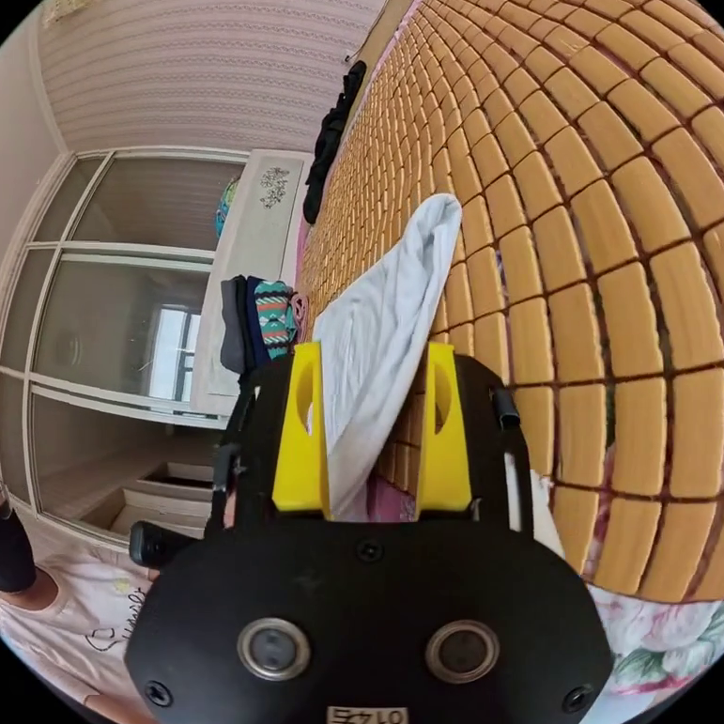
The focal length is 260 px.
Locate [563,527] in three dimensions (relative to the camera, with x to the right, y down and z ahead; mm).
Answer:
(79, 67, 74)

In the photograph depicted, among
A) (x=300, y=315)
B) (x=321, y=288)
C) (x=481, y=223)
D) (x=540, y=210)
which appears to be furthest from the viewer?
(x=300, y=315)

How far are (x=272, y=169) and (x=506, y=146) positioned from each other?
6.299 ft

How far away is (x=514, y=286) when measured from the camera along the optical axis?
0.11 metres

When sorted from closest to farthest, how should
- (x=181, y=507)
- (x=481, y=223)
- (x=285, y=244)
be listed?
(x=481, y=223) → (x=285, y=244) → (x=181, y=507)

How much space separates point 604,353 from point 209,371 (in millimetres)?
1453

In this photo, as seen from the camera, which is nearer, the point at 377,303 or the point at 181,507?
the point at 377,303

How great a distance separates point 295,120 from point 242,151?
0.51m

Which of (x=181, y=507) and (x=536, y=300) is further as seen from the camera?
(x=181, y=507)

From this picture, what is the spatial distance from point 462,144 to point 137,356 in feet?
6.62

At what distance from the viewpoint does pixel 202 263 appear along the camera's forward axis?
1.41 meters

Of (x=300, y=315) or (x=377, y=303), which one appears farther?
(x=300, y=315)

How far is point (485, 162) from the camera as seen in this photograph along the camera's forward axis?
0.406 ft

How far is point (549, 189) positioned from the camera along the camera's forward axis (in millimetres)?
87

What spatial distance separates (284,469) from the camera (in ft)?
0.22

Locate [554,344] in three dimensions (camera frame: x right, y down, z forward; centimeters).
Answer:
(7.9, -0.6, 9.1)

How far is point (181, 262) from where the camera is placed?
1.36m

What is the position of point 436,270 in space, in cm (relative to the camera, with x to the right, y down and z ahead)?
(4.8, -5.8, 16.0)

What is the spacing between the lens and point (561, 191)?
81 mm

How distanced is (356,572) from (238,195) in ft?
6.25

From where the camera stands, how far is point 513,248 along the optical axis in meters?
0.11

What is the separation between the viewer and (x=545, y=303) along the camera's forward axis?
9.6 centimetres

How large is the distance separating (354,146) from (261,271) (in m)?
1.04
